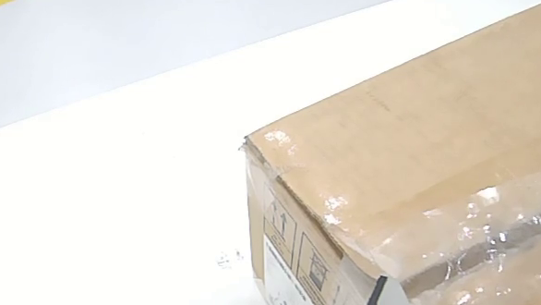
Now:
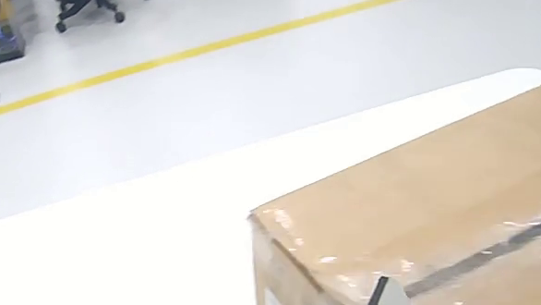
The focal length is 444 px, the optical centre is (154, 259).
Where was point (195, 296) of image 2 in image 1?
[179, 235]
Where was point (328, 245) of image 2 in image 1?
[346, 185]
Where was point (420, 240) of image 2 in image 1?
[478, 182]
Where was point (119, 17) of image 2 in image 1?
out of view
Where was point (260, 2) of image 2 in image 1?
out of view
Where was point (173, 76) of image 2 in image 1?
out of view
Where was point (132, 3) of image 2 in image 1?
out of view
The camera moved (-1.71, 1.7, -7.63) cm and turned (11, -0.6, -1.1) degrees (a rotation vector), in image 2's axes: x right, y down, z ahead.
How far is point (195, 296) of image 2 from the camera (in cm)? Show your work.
In image 1: (179, 235)
Lens distortion: small
Corrected for the turn = (179, 235) rotated by (-11, 0.6, 1.1) degrees = (184, 321)
Parallax in y = 321 - 296 = 25 px
Pixels from centre = 321 - 259 = 62 px
Depth = (focal length * move down - pixels from centre * move ahead) / parallax = (444 * 1.7 - 62 * (-7.63)) / 25 = (754.8 - (-473.06)) / 25 = 1227.86 / 25 = 49.1 cm
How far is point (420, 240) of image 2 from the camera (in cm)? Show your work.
In image 1: (478, 182)
Lens distortion: too large to triangulate
Depth by eye: about 27.3 cm
